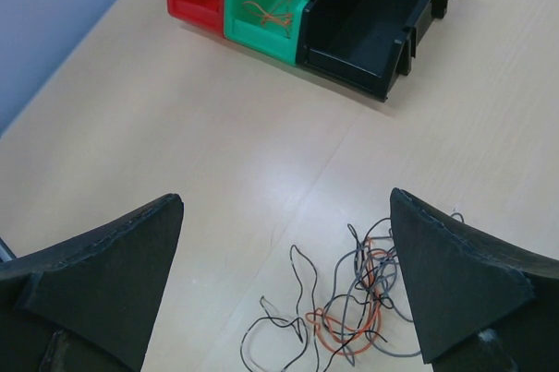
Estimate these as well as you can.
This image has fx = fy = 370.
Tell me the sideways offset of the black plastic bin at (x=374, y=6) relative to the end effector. Looks like 0.106 m right.
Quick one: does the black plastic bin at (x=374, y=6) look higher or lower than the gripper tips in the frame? The black plastic bin at (x=374, y=6) is higher in the frame.
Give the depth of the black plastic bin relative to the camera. Its depth is about 0.467 m.
